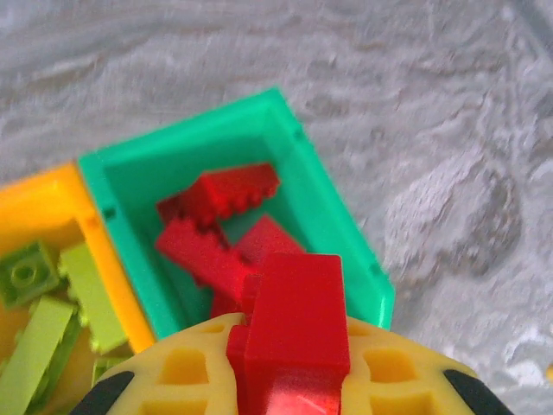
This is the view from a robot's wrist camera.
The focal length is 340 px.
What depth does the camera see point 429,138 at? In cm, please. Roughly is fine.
31

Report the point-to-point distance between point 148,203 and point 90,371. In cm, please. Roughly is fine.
11

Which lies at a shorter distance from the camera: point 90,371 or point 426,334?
point 90,371

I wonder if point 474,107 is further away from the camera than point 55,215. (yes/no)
yes

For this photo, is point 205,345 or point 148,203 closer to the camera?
point 205,345

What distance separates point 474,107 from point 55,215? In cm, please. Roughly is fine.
37

